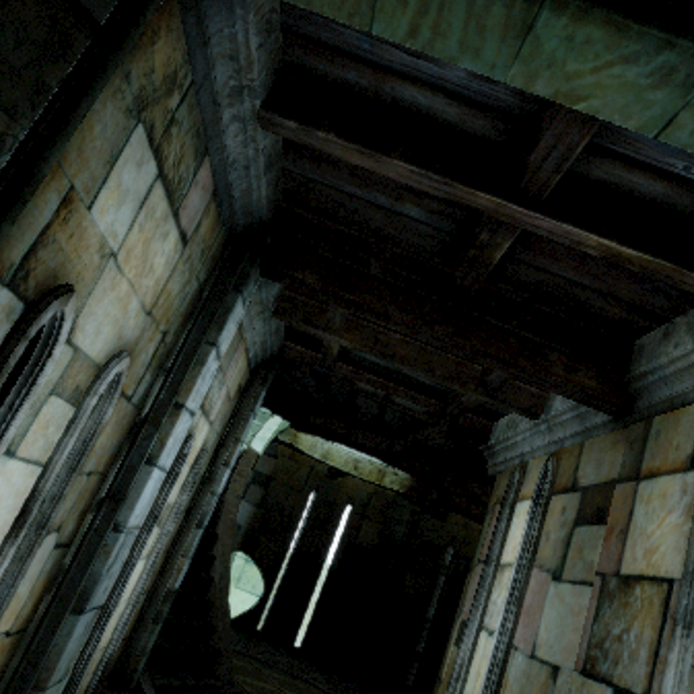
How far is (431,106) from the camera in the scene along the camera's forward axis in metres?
3.38

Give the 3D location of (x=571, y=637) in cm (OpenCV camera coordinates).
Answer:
(153, 196, 472)

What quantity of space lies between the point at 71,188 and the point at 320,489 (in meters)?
14.8

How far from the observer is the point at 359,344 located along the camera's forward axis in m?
6.63

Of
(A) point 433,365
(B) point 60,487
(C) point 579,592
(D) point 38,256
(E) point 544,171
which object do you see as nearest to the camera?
(D) point 38,256

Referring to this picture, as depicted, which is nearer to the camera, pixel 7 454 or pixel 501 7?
pixel 501 7

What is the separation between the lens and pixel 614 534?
15.2 feet

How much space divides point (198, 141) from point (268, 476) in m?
13.7

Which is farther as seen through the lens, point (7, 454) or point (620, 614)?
point (620, 614)

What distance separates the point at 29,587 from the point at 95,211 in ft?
7.33

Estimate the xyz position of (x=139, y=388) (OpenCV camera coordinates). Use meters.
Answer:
(-1.28, 0.23, 4.06)

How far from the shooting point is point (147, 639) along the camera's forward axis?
7480mm

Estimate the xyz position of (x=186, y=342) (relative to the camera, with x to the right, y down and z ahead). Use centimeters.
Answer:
(-111, -5, 452)

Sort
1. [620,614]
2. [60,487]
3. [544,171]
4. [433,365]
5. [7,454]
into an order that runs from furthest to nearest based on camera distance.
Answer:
[433,365] > [620,614] > [60,487] > [544,171] > [7,454]

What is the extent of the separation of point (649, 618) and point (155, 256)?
338 centimetres

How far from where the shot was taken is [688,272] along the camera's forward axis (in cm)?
341

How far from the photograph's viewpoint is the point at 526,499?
265 inches

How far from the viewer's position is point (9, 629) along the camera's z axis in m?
3.61

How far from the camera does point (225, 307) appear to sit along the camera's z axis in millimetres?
4732

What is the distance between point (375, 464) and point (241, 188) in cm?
1058

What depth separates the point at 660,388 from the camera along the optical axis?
459 cm

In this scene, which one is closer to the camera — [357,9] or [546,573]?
[357,9]

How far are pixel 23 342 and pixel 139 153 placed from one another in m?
0.92
